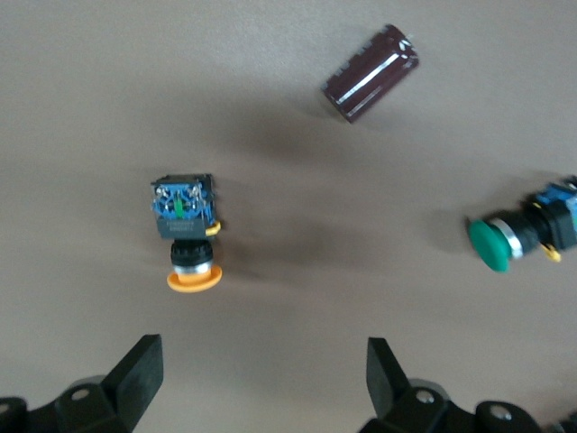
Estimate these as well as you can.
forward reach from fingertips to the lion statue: Not in frame
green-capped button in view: Yes
